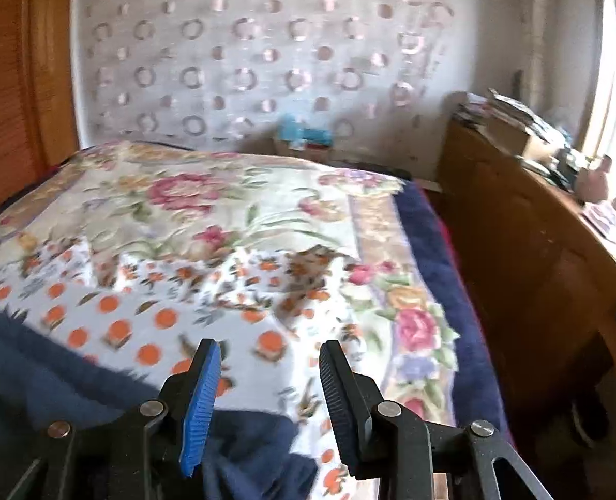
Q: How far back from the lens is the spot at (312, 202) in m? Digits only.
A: 0.96
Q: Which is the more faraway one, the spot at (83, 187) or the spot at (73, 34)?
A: spot at (73, 34)
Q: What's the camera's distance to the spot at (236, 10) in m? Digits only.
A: 1.39
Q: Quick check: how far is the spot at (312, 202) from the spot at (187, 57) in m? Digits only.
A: 1.30
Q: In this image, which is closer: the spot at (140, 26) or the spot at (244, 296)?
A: spot at (244, 296)
